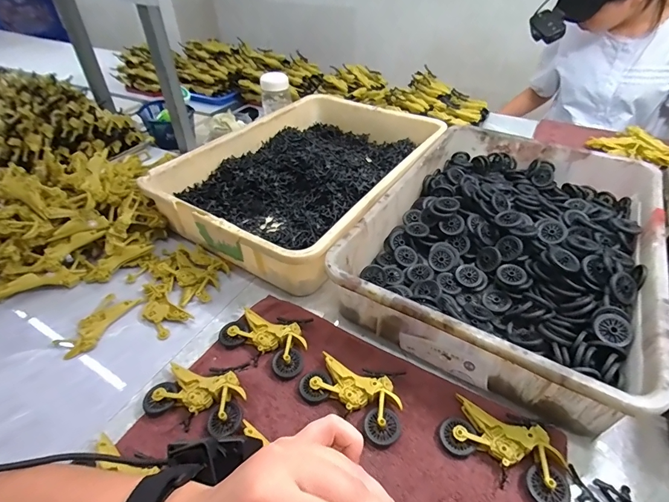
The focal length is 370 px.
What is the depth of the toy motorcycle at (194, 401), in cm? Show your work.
Endpoints: (152, 389), (238, 427)
Actual span ≈ 10.6 cm
Span in pixels = √((238 − 152)² + (427 − 389)²) = 94 px
Distance = focal length × actual span ÷ span in pixels = 370 × 10.6 ÷ 94 = 41.7 cm
